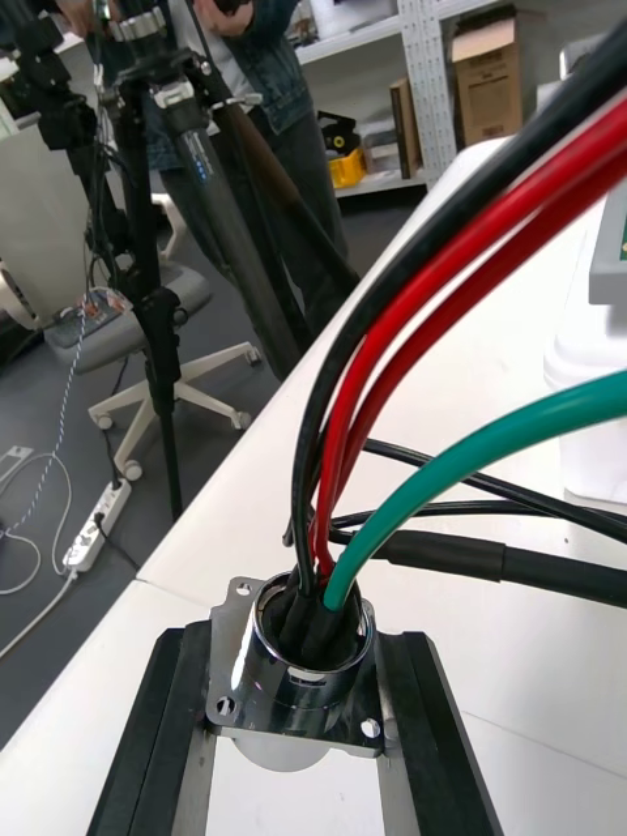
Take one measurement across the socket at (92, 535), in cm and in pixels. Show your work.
Real size ≈ 31.5 cm
Edges: (72, 569), (127, 480)
Size in pixels = √((127 - 72)² + (569 - 480)²) = 105 px
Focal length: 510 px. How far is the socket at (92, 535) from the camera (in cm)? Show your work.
Distance from the camera = focal length · real size / size in pixels = 510 · 31.5 / 105 = 153.0 cm
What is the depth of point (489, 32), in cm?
211.9
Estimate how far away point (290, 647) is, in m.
0.091
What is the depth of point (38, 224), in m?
1.315
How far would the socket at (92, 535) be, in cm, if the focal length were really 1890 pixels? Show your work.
Distance from the camera = focal length · real size / size in pixels = 1890 · 31.5 / 105 = 567.0 cm
